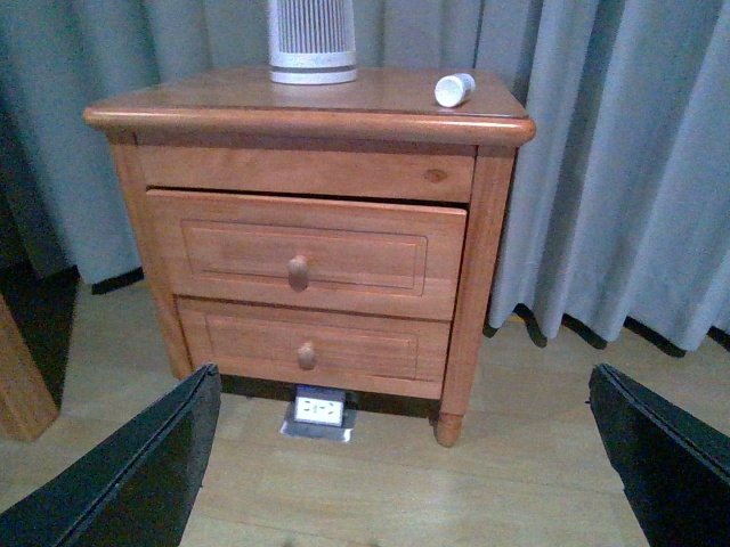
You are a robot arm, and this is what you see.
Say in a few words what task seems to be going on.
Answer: Approaching a wooden cabinet, exact task unclear
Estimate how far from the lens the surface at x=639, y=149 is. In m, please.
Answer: In this image, the depth of the surface at x=639, y=149 is roughly 0.756 meters.
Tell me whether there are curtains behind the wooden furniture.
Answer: Yes, blue-grey curtains
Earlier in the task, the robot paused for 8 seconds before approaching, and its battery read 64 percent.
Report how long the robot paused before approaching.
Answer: The robot paused for 8 seconds.
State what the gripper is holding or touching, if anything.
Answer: The gripper does not appear to be holding or touching anything.
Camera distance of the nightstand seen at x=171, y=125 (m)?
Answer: The depth of the nightstand seen at x=171, y=125 is 0.492 meters.
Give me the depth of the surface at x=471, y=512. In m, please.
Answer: The distance between the lens and the surface at x=471, y=512 is 0.633 meters.
